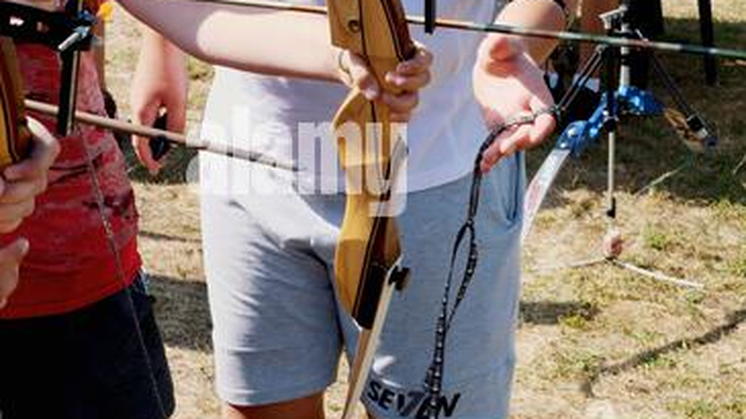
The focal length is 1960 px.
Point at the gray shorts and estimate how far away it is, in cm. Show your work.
Location: (313, 326)
Edges: (211, 293), (518, 301)
Span in the image = sqrt((518 - 211)^2 + (301 - 293)^2) = 307 px
True span: about 38.7 cm
Depth = focal length * true span / span in the image = 1960 * 38.7 / 307 = 247.1 cm
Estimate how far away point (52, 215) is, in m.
2.36
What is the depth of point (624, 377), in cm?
371.8
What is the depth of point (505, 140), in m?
2.12
